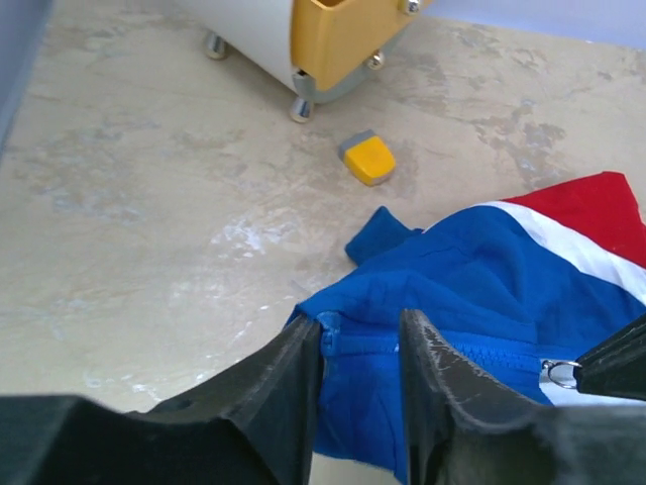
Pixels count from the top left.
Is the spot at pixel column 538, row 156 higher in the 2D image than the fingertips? yes
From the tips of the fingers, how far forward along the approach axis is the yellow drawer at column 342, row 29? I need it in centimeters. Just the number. 26.7
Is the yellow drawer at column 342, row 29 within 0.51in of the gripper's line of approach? no
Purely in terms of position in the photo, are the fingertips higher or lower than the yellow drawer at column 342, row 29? lower
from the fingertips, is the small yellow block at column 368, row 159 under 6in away no
